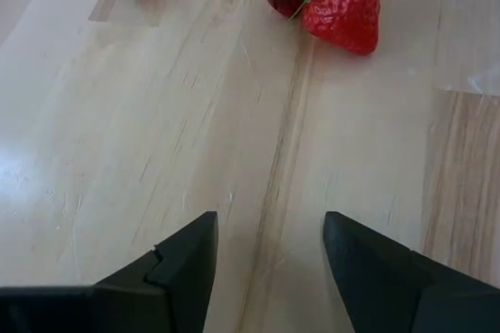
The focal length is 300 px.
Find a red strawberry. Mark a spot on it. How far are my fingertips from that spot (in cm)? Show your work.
Where the fingertips would meet: pixel (272, 225), depth ≈ 11.0 cm
Red strawberry: pixel (339, 20), depth ≈ 11.8 cm
Ahead = object depth - fingertip depth = 11.8 - 11.0 = 0.8 cm
Right of the fingertips ≈ 2.7 cm
Down from the fingertips ≈ -7.8 cm
Straight-line distance = √(ahead² + right² + down²) = √(0.8² + 2.7² + (-7.8)²) = 8.3 cm
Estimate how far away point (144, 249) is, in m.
0.118
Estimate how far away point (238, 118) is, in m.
0.132
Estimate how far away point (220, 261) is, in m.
0.113
